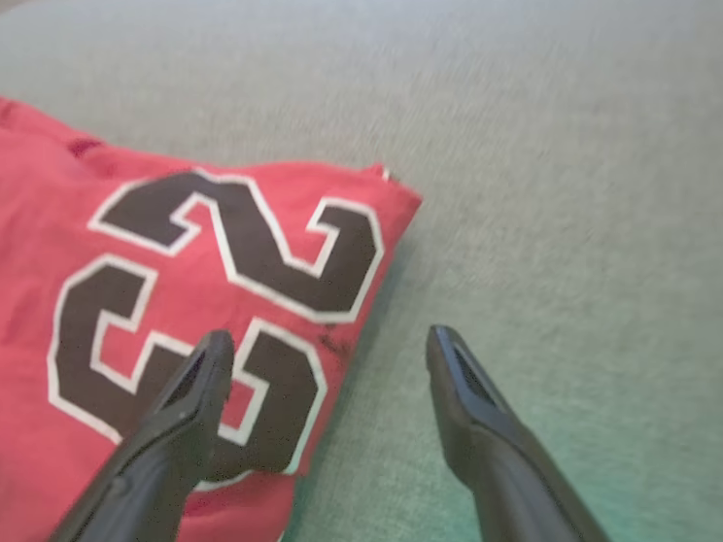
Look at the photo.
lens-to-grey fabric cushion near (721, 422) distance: 12.2cm.
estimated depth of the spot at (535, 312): 14.7cm.
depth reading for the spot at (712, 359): 13.1cm.
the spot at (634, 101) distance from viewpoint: 20.0cm.
